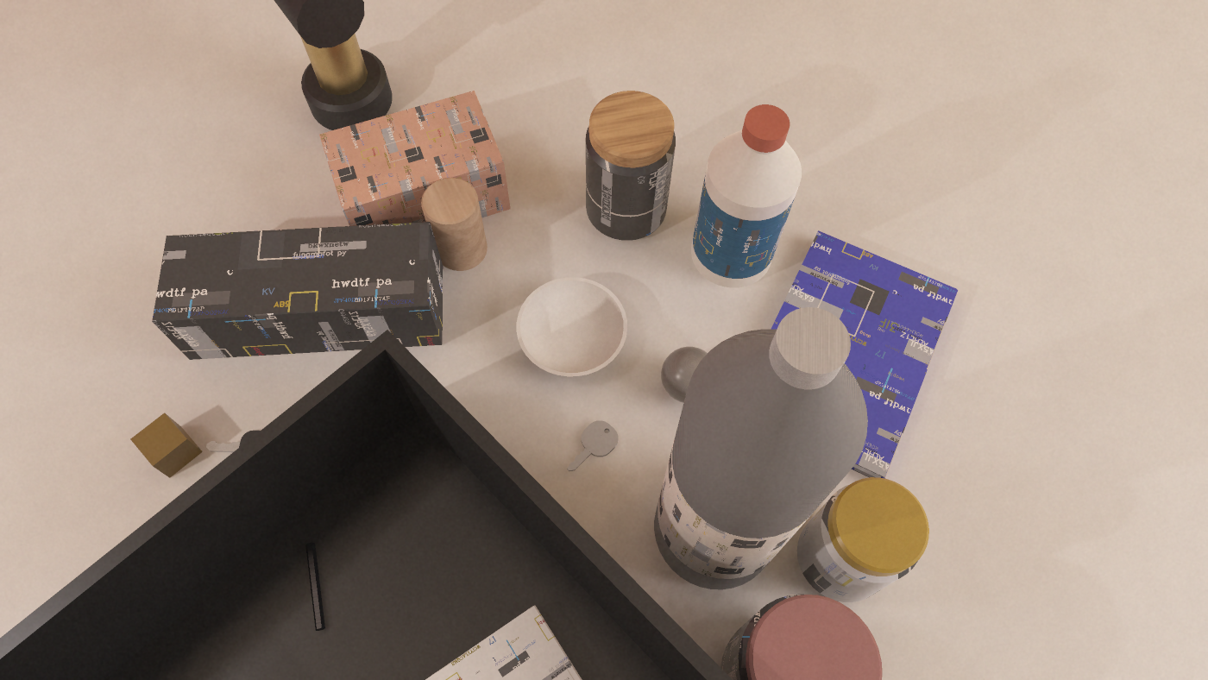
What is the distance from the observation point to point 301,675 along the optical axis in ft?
1.927

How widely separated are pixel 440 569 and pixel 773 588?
0.233 metres

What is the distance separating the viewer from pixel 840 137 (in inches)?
31.15

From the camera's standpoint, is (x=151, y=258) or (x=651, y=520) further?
(x=151, y=258)

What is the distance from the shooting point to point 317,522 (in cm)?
63.2

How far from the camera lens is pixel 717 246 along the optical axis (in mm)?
678

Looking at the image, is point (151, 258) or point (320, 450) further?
point (151, 258)

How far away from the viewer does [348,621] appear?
23.72 inches

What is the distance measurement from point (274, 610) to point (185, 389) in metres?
0.190

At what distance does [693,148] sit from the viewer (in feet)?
2.570

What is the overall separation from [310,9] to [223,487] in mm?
358

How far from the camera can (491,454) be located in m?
0.533

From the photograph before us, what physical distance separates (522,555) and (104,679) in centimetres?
28.4

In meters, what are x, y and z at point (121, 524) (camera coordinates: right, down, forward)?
(-0.345, 0.132, 0.632)

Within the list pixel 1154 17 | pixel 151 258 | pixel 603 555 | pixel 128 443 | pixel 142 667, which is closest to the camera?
pixel 603 555

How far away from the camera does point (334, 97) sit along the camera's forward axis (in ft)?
2.488

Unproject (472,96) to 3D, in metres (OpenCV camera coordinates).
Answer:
(-0.107, -0.198, 0.720)
